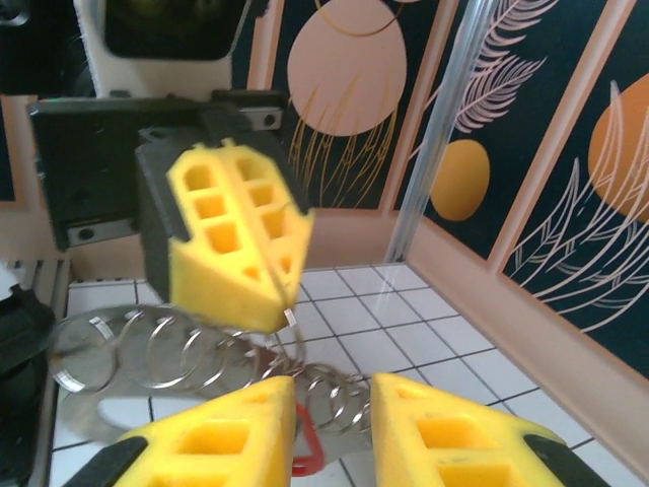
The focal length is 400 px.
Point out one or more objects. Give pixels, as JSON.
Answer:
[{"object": "silvery keys", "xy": [96, 406]}, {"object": "keyring", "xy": [215, 348]}]

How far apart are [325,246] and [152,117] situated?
0.80 m

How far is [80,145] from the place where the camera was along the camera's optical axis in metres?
0.13

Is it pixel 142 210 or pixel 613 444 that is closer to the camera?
pixel 142 210

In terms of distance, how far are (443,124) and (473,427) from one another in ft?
2.96

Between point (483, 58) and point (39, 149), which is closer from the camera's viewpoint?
point (39, 149)

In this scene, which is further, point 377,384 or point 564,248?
point 564,248

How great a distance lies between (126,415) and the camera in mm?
474

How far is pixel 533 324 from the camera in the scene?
0.73m

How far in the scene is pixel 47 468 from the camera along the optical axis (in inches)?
16.01

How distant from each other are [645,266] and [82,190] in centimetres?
70.3

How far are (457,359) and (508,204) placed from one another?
313 millimetres

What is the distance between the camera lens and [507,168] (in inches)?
30.29

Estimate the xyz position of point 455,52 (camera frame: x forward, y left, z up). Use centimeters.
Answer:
(81.8, -27.1, 40.2)

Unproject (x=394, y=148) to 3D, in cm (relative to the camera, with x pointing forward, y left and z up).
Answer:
(89.3, -15.8, 22.1)

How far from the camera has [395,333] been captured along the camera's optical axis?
72.8 cm

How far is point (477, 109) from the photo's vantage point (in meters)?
0.82

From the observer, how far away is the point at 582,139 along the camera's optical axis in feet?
2.12
